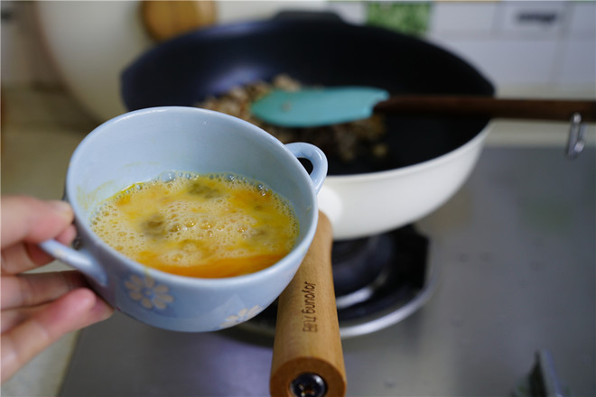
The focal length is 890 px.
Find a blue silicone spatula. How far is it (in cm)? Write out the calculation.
Pixel: (381, 102)
Edge pixels: (251, 107), (595, 107)
Apparent size = 595 - 251 = 344 px
Actual size ≈ 26.6 cm
Distance = focal length · actual size / apparent size = 890 · 26.6 / 344 = 68.8 cm
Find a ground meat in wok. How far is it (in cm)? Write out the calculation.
Pixel: (320, 136)
Edge pixels: (197, 104), (386, 149)
Apparent size = √((386 - 197)² + (149 - 104)²) = 194 px
Actual size ≈ 16.5 cm
Distance = focal length · actual size / apparent size = 890 · 16.5 / 194 = 75.7 cm
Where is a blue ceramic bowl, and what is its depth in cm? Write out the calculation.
Pixel: (185, 152)
Edge pixels: (41, 244), (323, 180)
Apparent size = √((323 - 41)² + (244 - 180)²) = 289 px
Actual size ≈ 14.3 cm
Distance = focal length · actual size / apparent size = 890 · 14.3 / 289 = 44.0 cm
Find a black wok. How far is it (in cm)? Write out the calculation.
Pixel: (336, 62)
Edge pixels: (162, 43), (474, 157)
Apparent size = √((474 - 162)² + (157 - 43)²) = 332 px
Actual size ≈ 27.9 cm
Distance = focal length · actual size / apparent size = 890 · 27.9 / 332 = 74.8 cm
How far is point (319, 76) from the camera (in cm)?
81.0
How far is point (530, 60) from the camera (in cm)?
89.3
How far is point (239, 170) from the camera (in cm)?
47.2
